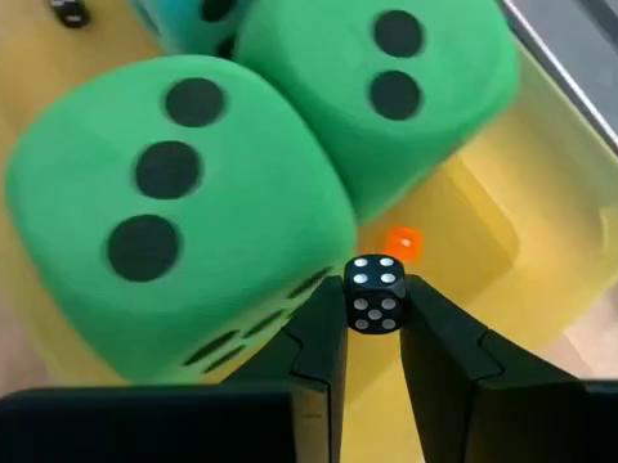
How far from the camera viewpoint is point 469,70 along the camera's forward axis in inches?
5.09

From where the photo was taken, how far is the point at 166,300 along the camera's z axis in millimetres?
102

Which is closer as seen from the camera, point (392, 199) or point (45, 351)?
point (392, 199)

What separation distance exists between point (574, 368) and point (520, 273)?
0.171 ft

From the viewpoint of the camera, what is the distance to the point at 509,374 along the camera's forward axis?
58 millimetres

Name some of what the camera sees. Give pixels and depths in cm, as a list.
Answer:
- yellow tray (600, 220): 20.7 cm
- small black die (374, 295): 9.5 cm

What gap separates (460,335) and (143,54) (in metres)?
0.205

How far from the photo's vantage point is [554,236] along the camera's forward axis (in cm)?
20.4

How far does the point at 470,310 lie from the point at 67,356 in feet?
0.592

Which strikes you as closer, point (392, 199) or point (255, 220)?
point (255, 220)

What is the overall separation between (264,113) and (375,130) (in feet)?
0.106

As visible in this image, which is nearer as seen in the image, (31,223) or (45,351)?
(31,223)

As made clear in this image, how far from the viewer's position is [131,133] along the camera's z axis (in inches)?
4.55

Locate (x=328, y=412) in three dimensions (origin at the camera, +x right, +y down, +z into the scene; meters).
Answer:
(0.003, 0.027, 0.063)

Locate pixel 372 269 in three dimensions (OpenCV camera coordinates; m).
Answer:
(0.015, 0.009, 0.100)

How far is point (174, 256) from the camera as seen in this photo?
0.106m

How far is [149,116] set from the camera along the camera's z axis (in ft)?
0.381

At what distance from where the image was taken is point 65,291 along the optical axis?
10.4 centimetres
